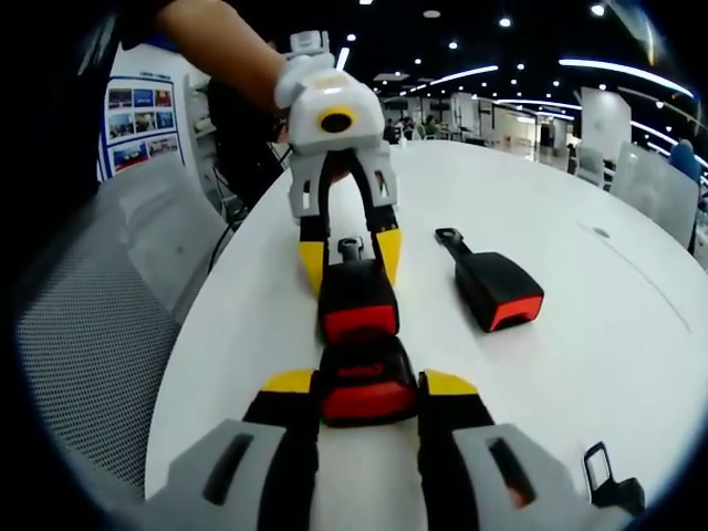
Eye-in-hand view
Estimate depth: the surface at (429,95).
482.5 centimeters.

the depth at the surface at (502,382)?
11.2 centimeters.

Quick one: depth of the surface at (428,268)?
21.4 centimeters.

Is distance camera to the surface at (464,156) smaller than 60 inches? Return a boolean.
True

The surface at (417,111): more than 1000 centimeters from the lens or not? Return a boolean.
False

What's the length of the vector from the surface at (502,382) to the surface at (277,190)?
60.4 centimeters.

